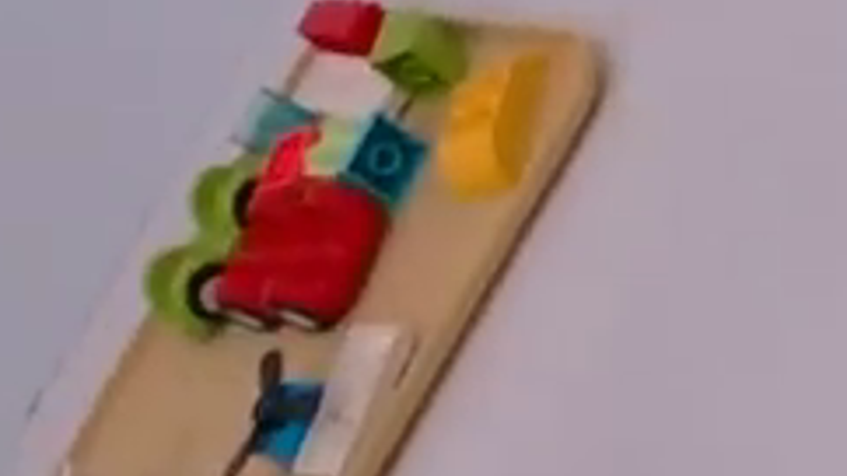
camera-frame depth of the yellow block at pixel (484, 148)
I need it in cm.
54.3
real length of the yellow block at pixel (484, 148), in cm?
5.6
